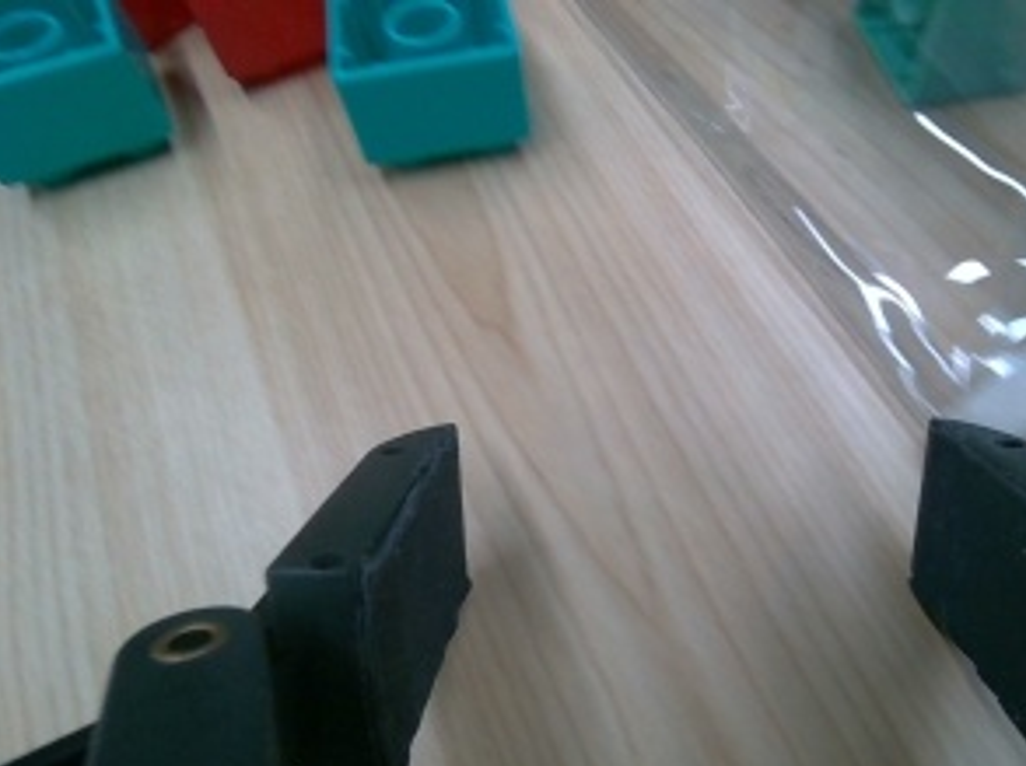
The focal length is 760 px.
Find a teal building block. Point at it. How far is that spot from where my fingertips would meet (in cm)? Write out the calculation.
Where the fingertips would meet: pixel (686, 478), depth ≈ 11.2 cm
Teal building block: pixel (421, 54), depth ≈ 13.3 cm
Ahead = object depth - fingertip depth = 13.3 - 11.2 = 2.1 cm
Right of the fingertips ≈ -4.4 cm
Down from the fingertips ≈ -7.3 cm
Straight-line distance = √(ahead² + right² + down²) = √(2.1² + (-4.4)² + (-7.3)²) = 8.8 cm
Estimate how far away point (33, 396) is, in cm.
12.3
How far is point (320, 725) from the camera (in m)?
0.063
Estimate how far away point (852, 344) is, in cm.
12.4
